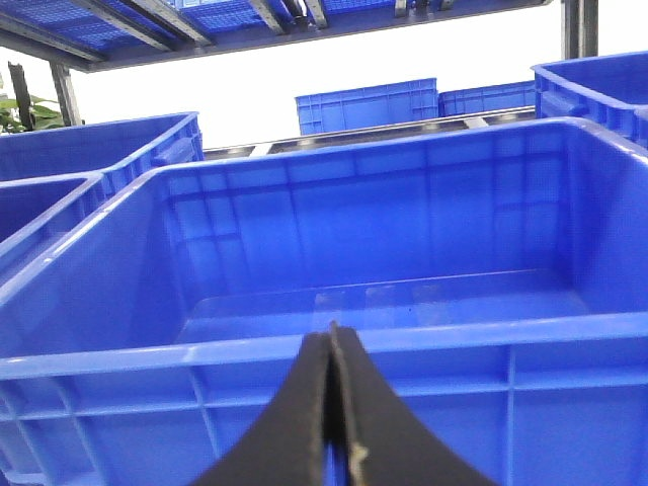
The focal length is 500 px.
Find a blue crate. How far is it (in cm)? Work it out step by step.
Position in the image: (412, 100)
Edges: (299, 116), (436, 97)
Apparent size = sqrt((436 - 299)^2 + (116 - 97)^2) = 138 px
Real size: about 42.3 cm
Depth = focal length * real size / apparent size = 500 * 42.3 / 138 = 153.3 cm
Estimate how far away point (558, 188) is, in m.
0.493
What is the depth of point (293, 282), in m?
0.561
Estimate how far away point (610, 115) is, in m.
0.513
